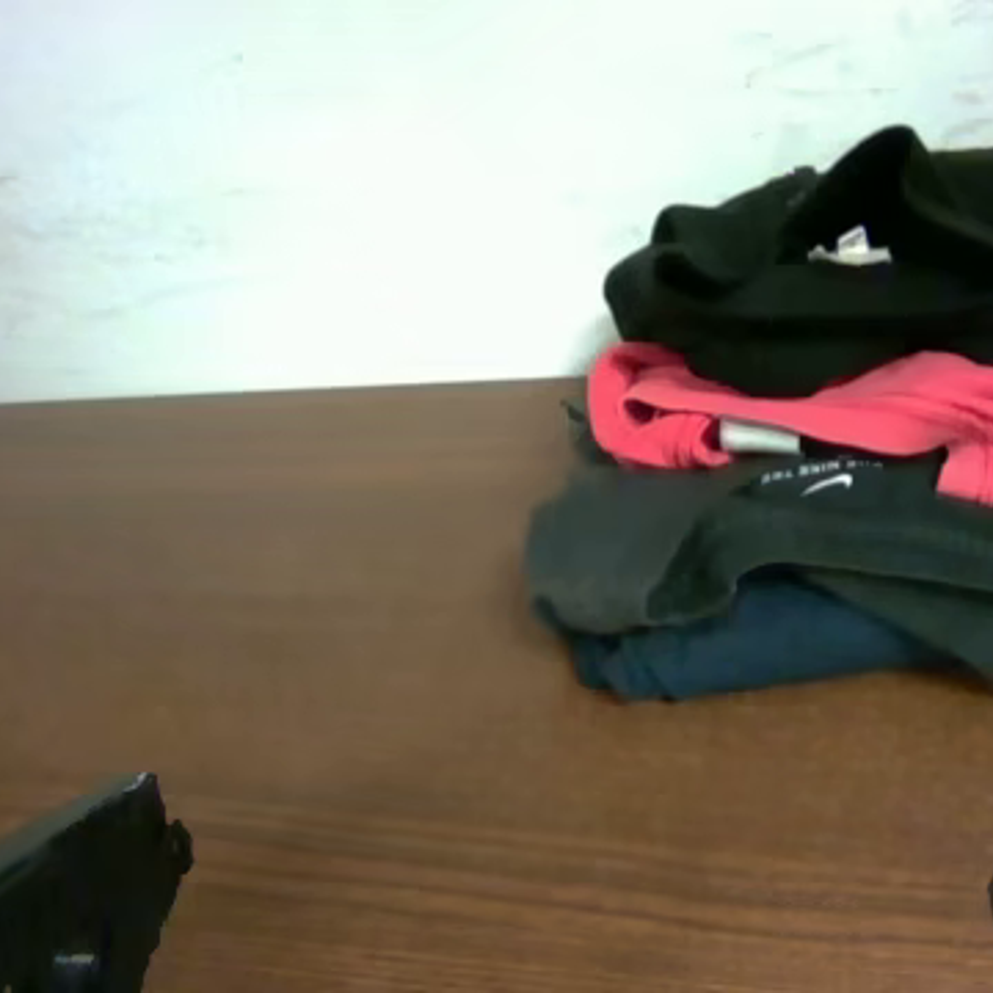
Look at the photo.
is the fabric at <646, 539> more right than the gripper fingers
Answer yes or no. yes
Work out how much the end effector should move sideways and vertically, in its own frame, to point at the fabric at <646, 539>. 2.0 cm to the right; 8.3 cm down
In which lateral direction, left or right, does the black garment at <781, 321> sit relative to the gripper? right
